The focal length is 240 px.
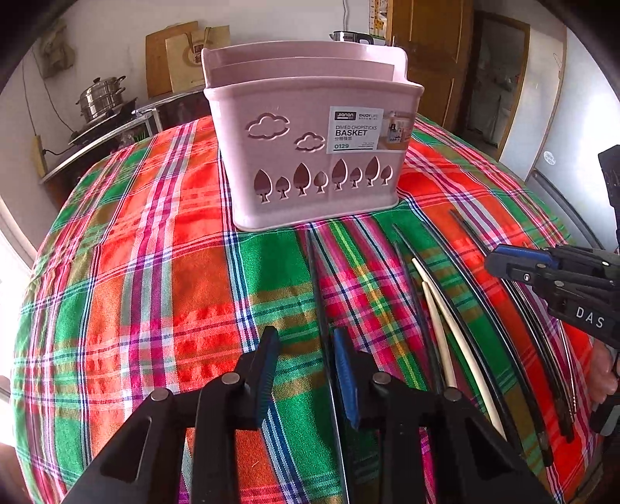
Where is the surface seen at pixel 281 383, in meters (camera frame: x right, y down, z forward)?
(-0.013, 0.057, 0.112)

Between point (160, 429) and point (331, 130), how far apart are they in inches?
6.68

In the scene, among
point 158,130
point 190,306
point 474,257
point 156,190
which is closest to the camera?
point 190,306

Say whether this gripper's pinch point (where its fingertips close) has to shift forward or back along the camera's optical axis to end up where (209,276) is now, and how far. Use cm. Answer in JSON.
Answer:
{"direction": "forward", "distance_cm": 1.9}

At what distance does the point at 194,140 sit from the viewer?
30.5 cm

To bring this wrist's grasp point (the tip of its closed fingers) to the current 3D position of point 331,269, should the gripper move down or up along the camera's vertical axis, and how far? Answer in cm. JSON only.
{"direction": "up", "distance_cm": 3.6}

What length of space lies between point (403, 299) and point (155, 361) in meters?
0.16

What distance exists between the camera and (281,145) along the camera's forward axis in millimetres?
133

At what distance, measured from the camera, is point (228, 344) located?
124 millimetres

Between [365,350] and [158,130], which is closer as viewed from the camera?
[365,350]

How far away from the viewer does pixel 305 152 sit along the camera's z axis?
0.14m

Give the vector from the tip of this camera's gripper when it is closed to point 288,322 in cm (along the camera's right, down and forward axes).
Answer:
(-1.0, -0.6, 0.2)

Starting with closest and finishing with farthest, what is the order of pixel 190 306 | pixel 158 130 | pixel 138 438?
1. pixel 138 438
2. pixel 190 306
3. pixel 158 130

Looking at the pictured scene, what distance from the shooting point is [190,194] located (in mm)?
207

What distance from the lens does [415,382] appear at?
10.9 centimetres

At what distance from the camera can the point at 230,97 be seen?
0.10 metres

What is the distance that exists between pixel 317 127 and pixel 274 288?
104 millimetres

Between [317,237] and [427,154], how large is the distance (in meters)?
0.23

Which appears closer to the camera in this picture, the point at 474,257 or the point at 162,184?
the point at 474,257

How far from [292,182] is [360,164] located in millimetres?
52

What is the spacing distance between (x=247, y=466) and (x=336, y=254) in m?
0.14

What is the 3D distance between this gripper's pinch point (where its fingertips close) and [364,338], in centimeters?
3.3

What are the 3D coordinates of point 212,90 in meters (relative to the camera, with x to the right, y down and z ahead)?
(-0.051, -0.097, 0.093)

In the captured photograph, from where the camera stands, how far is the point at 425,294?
141mm

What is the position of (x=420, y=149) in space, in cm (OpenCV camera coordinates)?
(16.2, -17.5, 28.1)

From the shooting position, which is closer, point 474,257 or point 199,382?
point 199,382

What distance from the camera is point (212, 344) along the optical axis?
0.404 ft
